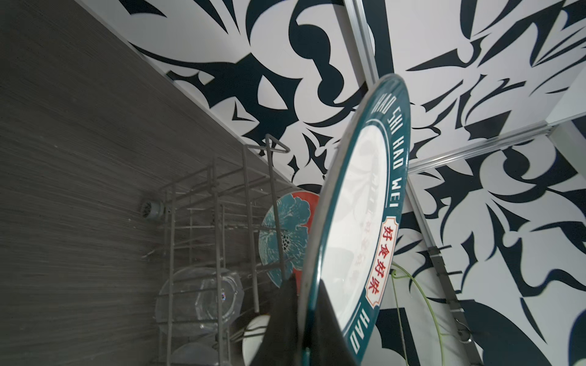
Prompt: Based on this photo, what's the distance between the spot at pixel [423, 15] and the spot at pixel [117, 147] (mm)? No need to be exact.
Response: 619

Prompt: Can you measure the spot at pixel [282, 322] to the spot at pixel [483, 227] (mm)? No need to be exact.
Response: 941

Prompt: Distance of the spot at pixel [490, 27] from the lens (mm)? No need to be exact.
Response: 458

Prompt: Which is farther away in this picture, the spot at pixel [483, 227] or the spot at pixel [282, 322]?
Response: spot at pixel [483, 227]

